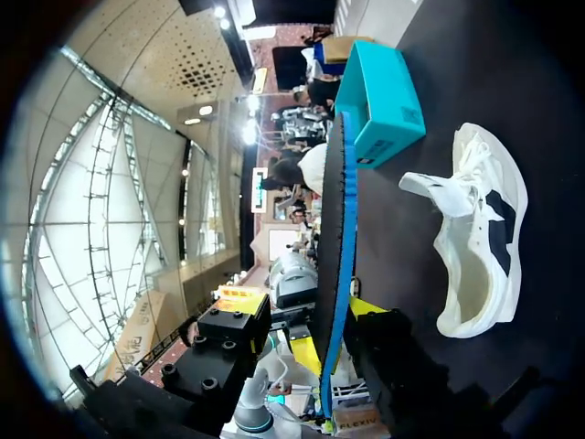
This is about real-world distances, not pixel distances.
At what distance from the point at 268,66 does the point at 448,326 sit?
6.69 meters

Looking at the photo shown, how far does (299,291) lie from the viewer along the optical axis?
23.7 cm

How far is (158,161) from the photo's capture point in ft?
13.35

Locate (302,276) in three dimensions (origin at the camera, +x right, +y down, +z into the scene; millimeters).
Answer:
(-5, 76, 277)

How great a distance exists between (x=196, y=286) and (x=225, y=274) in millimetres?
1468

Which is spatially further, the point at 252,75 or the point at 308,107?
the point at 252,75

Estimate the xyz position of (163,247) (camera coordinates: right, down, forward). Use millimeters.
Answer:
(-4046, 638, 4368)

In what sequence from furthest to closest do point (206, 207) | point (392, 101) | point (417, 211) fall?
point (206, 207), point (417, 211), point (392, 101)

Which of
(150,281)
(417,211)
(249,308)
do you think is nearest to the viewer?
(249,308)

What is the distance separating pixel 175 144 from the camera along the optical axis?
4709 mm

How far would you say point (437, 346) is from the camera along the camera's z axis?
0.27 meters

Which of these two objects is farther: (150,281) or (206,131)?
(206,131)

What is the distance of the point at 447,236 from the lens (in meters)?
0.19

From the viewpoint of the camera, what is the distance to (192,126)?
5063 mm

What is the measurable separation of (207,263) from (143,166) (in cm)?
400.9

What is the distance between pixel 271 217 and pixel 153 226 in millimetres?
3858

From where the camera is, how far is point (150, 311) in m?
3.33

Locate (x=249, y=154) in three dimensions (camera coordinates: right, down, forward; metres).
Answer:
(-1.966, -2.474, 6.212)

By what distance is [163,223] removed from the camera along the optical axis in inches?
174.10

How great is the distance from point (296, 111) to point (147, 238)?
4.88 metres

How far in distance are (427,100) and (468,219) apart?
325 mm

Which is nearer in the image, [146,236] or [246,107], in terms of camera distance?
[146,236]

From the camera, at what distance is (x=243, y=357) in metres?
0.07
